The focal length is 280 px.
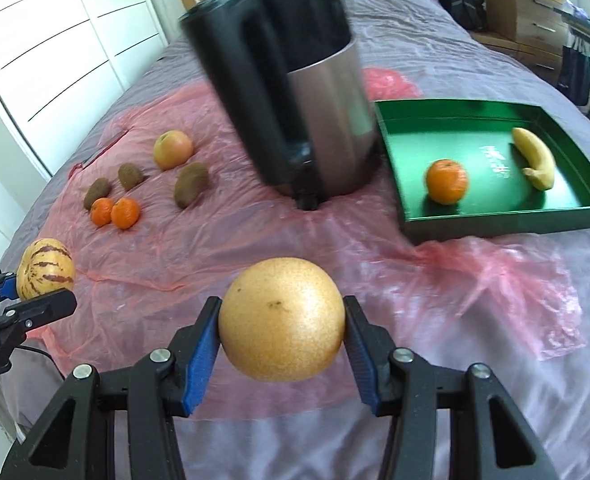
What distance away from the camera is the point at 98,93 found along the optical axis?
1001 millimetres

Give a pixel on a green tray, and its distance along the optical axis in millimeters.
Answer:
[509,213], 180 millimeters

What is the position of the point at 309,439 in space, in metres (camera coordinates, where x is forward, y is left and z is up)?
(0.157, -0.012, -0.140)

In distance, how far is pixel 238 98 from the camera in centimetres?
14.8

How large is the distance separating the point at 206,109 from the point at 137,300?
368 millimetres

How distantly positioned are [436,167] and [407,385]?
8.76 inches

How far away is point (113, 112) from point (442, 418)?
3.735ft

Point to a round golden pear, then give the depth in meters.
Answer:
(281,336), 0.087 meters

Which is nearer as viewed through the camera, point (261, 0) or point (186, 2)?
point (261, 0)

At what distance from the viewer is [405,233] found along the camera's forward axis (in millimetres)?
215

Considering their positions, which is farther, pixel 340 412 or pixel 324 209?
pixel 324 209

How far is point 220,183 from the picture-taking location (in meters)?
0.345

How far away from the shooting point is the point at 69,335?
23.4cm

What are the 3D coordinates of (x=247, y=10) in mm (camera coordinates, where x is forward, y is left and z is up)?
(121, 27, 137)

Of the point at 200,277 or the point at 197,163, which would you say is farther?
the point at 197,163

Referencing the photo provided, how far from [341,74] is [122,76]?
159.5cm

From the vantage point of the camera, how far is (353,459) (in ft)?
0.466

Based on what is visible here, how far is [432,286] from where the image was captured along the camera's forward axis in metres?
0.187

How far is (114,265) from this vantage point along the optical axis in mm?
293

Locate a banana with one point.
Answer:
(536, 157)
